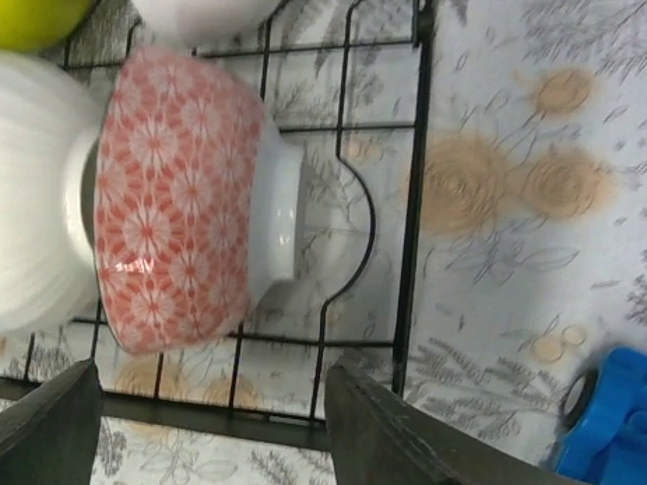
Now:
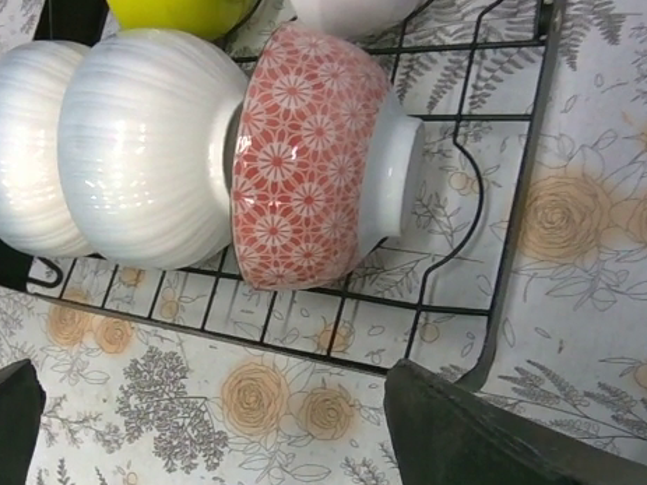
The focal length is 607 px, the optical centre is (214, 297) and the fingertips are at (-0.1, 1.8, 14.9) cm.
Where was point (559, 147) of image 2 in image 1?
[453, 109]
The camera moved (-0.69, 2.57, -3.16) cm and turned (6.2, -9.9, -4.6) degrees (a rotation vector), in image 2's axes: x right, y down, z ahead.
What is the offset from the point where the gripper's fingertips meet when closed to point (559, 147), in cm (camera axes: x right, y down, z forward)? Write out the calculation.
Match in image 1: (453, 109)
Lens distortion: small
Corrected for the turn = (453, 109) rotated by (-6.2, 9.9, 4.6) degrees = (589, 191)
Disparity in y = 191 - 147 = 44 px
Pixels from centre = 191 - 297 = -106 px
Depth = (focal length * move down - pixels from centre * move ahead) / disparity = (607 * 2.57 - (-106) * (-3.16)) / 44 = (1559.99 - 334.96) / 44 = 1225.03 / 44 = 27.8 cm
Right of the camera ≈ 16.1 cm
Down from the camera ≈ -6.9 cm
Offset = (right, down, depth) - fingertips = (16.1, -6.9, 27.8) - (-0.1, 1.8, 14.9) = (16.2, -8.7, 12.9) cm
Between the fingers? no
